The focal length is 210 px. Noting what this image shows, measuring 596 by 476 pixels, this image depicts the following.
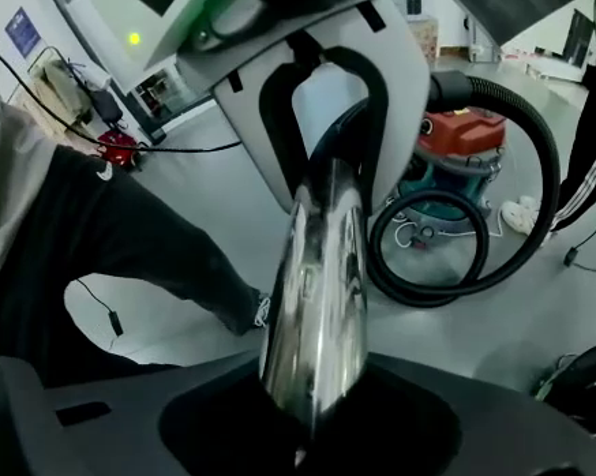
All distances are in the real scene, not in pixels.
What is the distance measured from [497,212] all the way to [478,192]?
0.361 meters

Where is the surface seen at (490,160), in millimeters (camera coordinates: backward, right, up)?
(-398, 496, 213)

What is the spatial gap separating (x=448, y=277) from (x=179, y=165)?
1.913 m

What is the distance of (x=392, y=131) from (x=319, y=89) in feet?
6.862

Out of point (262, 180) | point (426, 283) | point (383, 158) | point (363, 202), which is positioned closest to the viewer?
point (383, 158)

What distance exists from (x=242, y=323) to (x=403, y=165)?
0.674m

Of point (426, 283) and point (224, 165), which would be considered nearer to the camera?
point (426, 283)

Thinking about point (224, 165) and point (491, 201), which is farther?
point (224, 165)

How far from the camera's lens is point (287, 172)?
121 mm

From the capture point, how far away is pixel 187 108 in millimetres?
2115

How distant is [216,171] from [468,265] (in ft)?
4.832

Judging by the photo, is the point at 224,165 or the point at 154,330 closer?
the point at 154,330

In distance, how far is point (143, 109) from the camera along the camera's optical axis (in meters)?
2.017

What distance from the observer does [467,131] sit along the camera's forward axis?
400 millimetres

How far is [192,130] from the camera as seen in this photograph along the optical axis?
6.296 feet

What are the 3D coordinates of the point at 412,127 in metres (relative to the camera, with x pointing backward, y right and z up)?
(-0.085, 0.054, 0.054)

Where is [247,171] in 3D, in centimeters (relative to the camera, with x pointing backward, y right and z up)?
(-122.1, -30.7, 40.6)

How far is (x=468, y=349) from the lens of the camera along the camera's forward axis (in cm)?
47.1

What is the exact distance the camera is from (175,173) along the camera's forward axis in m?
1.495

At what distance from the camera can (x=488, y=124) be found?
0.374 m

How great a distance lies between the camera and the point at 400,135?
89 millimetres

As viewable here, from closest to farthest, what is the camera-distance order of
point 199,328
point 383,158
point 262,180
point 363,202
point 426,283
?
point 383,158 < point 363,202 < point 426,283 < point 199,328 < point 262,180

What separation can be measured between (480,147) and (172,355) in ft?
4.155
